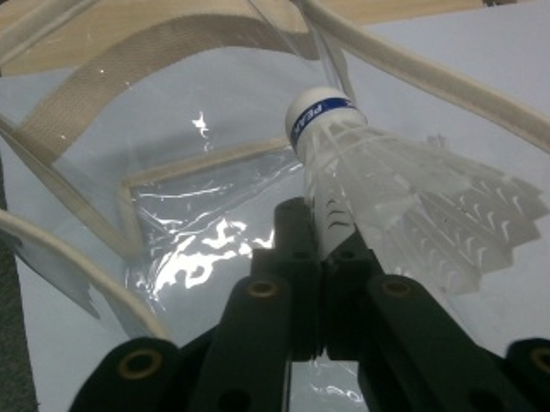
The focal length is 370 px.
Query: How far from the camera would you say the point at (98, 205) is?
Result: About 11.0 inches.
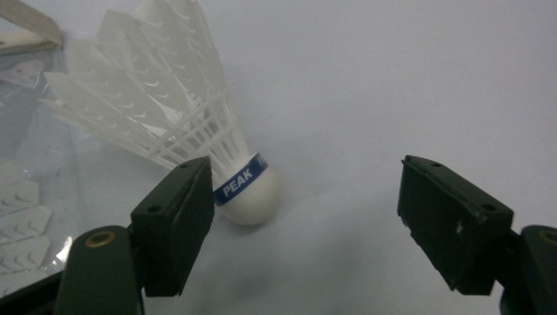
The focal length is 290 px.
Query: How far from the camera would you say the point at (250, 209) is?
Result: About 4.4 inches.
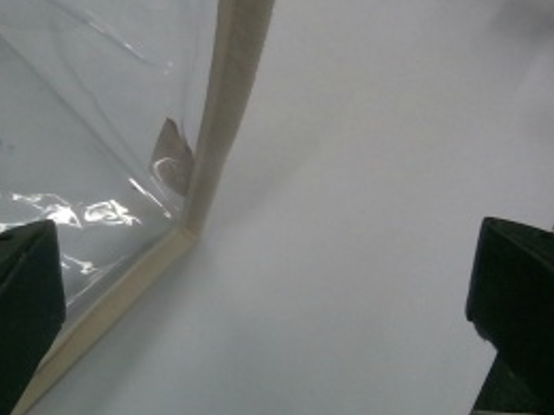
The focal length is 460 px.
Query: How far from the camera would you say the point at (150, 230) is?
Result: About 7.6 inches.
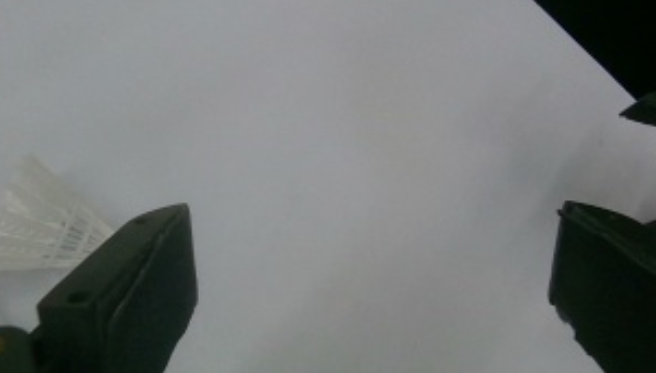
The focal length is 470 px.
Query: How far from the camera would you say the point at (142, 371) is?
Result: About 2.9 inches.
